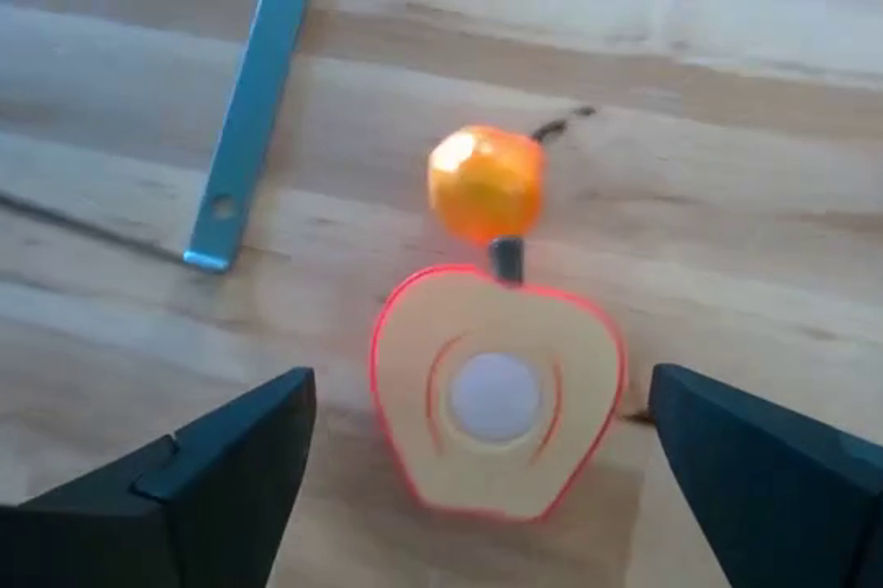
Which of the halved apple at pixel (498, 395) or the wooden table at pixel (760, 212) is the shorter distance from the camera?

The halved apple sits closer.

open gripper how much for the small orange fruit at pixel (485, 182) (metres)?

0.029 metres wide.

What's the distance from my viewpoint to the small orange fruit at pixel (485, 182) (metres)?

Around 0.129 metres.

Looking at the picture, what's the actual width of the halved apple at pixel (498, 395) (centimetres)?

About 5.4 centimetres across.

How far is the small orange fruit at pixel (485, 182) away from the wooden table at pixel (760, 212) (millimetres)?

Approximately 80 millimetres.

